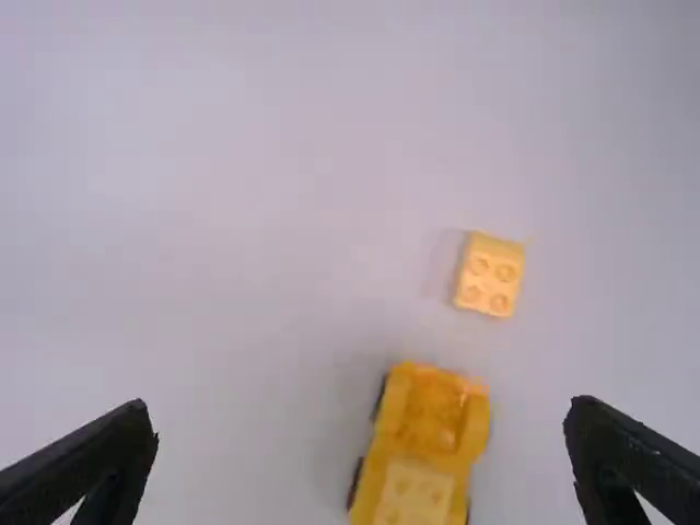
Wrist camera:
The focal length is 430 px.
| the spot at <396, 94> camera distance | 258mm |
| depth to the spot at <254, 154> | 256mm |
| sensor-to-wheeled yellow vehicle at <427, 432> distance | 206mm |
| the four-stud block at <489, 275> depth value | 222mm |
